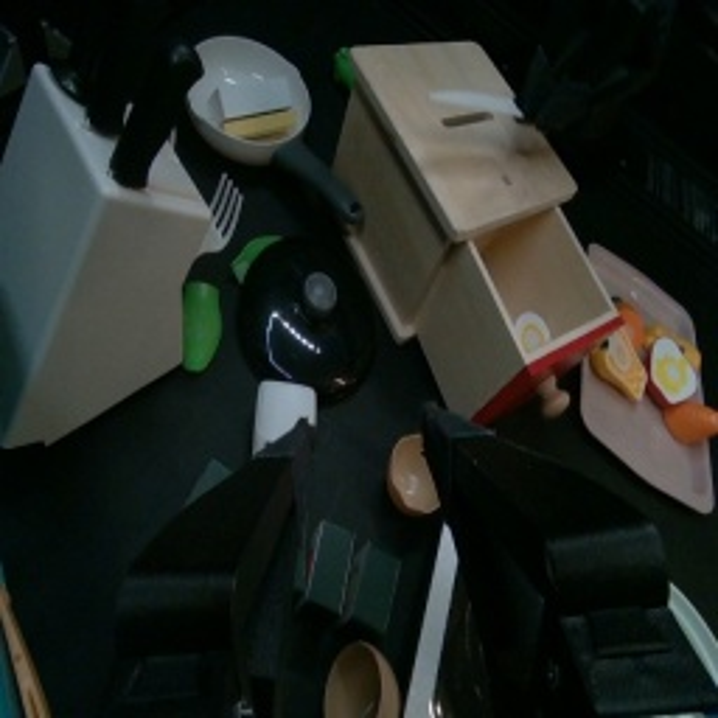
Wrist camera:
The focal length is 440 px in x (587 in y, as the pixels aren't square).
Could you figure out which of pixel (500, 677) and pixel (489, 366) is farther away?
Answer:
pixel (489, 366)
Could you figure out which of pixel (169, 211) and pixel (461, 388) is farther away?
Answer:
pixel (461, 388)
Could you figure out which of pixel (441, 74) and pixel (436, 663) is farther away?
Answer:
pixel (441, 74)
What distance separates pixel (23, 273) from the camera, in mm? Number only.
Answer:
210
